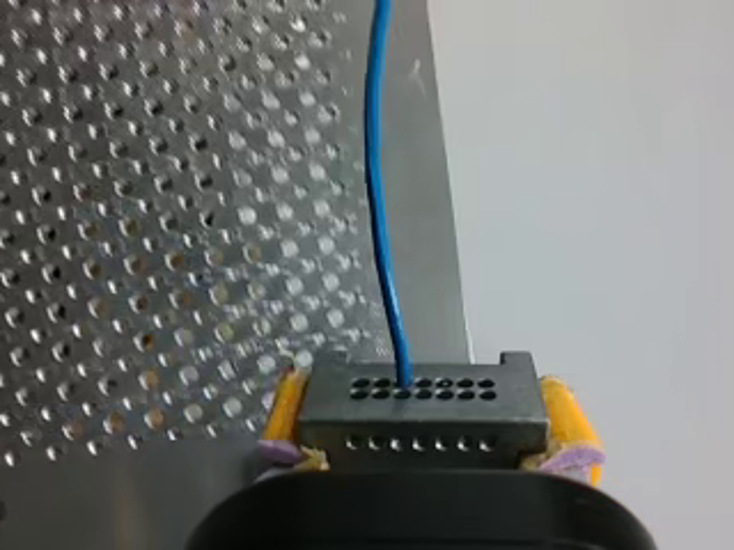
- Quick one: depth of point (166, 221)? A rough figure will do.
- roughly 38 centimeters
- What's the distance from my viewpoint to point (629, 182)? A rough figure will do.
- roughly 40 centimeters
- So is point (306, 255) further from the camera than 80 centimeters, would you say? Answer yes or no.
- no
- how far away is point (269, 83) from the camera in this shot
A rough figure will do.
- roughly 38 centimeters
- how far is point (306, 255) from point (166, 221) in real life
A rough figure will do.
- roughly 7 centimeters
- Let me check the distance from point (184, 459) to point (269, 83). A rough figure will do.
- roughly 20 centimeters
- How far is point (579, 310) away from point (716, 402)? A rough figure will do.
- roughly 10 centimeters
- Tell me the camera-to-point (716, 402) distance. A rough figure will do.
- roughly 40 centimeters
